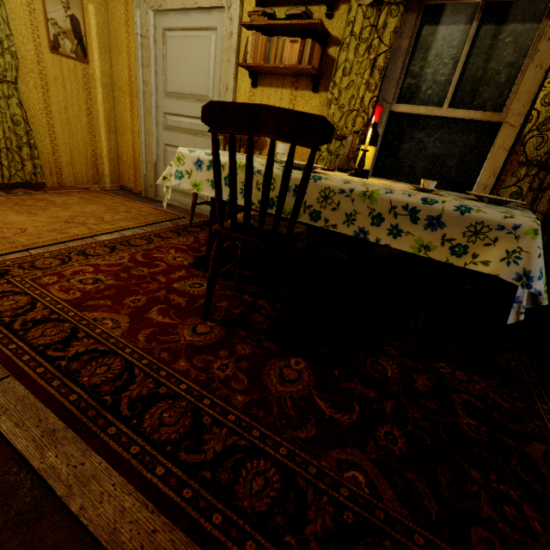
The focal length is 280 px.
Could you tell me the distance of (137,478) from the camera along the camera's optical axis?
0.83 metres

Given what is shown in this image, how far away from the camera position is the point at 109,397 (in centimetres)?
106

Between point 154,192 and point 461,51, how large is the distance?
12.4 feet

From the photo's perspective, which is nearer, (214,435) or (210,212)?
(214,435)

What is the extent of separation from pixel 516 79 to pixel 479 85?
215 millimetres

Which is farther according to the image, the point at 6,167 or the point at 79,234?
the point at 6,167

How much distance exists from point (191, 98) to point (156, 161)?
1.02 meters

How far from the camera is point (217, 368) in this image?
1.28 meters

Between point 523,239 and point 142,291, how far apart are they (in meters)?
1.98

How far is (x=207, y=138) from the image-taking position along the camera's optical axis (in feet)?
11.1

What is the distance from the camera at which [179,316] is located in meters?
1.59

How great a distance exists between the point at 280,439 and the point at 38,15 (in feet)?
15.3

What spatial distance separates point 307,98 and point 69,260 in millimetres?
2503

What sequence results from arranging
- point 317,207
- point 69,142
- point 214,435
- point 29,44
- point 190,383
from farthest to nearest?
point 69,142 → point 29,44 → point 317,207 → point 190,383 → point 214,435

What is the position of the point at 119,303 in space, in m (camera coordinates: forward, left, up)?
(1.61, 0.91, -0.17)

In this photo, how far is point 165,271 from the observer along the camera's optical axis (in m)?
2.05

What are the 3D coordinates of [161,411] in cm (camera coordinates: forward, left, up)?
(104, 43, -52)

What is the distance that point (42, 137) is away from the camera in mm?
3318

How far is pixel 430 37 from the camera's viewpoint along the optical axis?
2.16m

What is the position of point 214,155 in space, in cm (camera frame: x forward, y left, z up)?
(122, 27, 53)

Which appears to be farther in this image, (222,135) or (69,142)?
(69,142)

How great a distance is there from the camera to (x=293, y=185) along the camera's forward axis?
1.50 m

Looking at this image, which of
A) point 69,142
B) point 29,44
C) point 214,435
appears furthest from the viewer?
point 69,142
